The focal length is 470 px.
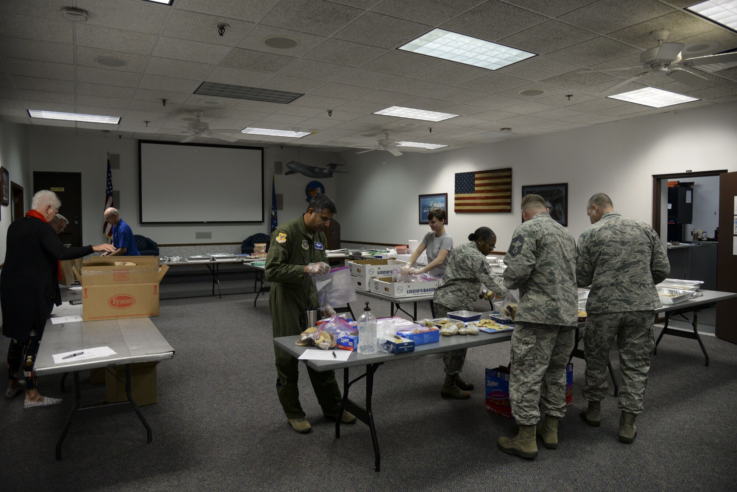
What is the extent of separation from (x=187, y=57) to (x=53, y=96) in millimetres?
2587

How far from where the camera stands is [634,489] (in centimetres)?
249

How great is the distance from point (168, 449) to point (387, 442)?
1.36 meters

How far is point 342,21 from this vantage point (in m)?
3.63

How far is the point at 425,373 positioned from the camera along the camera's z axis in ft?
14.3

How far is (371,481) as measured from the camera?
8.40 ft

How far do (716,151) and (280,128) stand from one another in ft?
21.0

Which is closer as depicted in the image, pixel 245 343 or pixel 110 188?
pixel 245 343

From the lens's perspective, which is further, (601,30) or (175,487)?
(601,30)

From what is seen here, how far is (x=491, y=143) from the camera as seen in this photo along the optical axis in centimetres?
915

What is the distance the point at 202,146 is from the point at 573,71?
29.8 ft

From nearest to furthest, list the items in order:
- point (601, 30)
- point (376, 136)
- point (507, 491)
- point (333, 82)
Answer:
1. point (507, 491)
2. point (601, 30)
3. point (333, 82)
4. point (376, 136)

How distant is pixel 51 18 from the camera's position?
3.53 meters

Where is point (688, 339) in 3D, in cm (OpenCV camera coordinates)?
(378, 111, 561)

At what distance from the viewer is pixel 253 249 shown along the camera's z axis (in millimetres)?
11930

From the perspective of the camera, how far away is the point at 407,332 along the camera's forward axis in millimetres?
2781

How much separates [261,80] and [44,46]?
1.94m

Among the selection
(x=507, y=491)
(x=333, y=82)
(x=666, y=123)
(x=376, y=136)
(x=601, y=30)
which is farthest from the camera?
(x=376, y=136)

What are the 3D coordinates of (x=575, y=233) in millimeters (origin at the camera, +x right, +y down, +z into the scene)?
(3402, -206, 7805)

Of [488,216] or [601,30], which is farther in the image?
[488,216]

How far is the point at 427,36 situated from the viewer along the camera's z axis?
13.0 ft

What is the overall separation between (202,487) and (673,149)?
6.98 meters

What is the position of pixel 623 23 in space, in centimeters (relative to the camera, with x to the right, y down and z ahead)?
(194, -170, 362)
